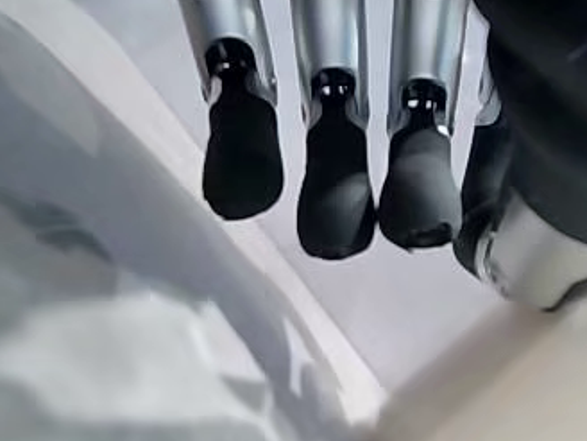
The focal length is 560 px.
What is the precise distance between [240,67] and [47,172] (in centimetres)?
4.6

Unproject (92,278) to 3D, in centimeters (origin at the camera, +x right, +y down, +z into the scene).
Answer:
(-3.6, 1.0, 11.2)

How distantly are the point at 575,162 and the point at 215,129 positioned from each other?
0.083 meters

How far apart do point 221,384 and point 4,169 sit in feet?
0.186

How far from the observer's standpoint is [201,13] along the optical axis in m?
0.128

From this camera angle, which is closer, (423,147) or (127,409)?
(127,409)

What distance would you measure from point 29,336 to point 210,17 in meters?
0.075

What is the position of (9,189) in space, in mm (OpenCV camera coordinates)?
(-46, -6, 104)

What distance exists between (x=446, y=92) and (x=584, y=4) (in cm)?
8.1

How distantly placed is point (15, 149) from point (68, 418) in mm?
50

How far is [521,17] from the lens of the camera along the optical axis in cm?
5.7

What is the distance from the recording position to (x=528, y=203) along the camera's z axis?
0.290 feet

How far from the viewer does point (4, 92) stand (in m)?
0.116

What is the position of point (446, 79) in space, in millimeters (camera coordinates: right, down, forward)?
(36, -33, 127)

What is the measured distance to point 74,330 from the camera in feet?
0.315

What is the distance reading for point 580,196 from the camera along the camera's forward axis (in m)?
0.073

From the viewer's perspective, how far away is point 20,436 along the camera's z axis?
0.071 metres

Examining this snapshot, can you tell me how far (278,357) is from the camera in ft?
0.458

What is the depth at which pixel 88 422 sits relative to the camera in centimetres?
8.2
